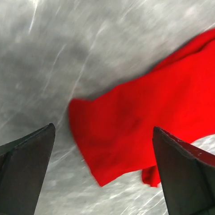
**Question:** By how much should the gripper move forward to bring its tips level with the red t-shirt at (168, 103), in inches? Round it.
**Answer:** Approximately 2 in.

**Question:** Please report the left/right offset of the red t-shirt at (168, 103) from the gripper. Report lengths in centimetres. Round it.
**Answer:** 7 cm to the right.

